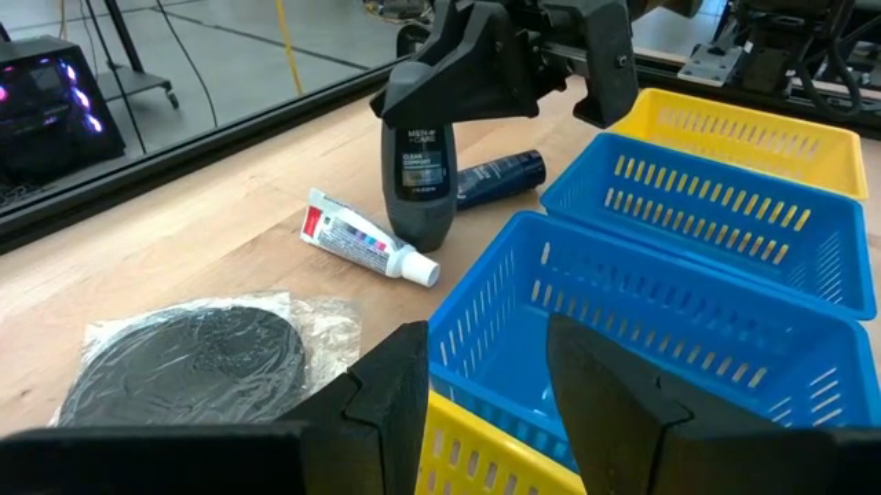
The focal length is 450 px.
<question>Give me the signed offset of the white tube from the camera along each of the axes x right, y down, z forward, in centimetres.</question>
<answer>[-4.6, -0.7, 27.0]</answer>
